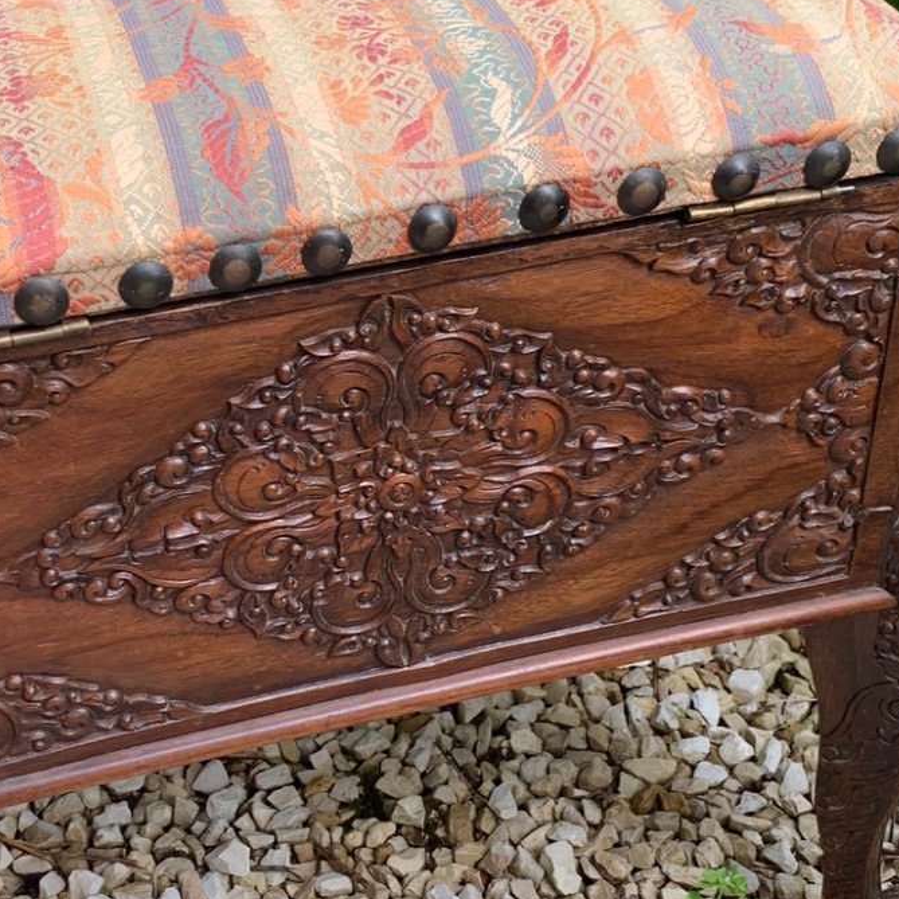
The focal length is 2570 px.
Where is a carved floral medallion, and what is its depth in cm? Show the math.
Position in the image: (390, 483)
Opposite edges: (16, 579), (777, 418)
Span in the image = √((777 - 16)² + (579 - 418)²) = 778 px
True span ≈ 29.5 cm
Distance = focal length × true span / span in the image = 2570 × 29.5 / 778 = 97.4 cm
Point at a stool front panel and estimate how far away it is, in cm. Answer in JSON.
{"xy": [356, 483], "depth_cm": 97.0}
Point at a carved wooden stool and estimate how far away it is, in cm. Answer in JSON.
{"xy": [308, 362], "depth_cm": 93.5}
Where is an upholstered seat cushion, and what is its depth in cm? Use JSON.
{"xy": [265, 89], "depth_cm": 93.1}
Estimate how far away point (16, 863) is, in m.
1.283
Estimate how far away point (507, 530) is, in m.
1.003
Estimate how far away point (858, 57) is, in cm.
94.8
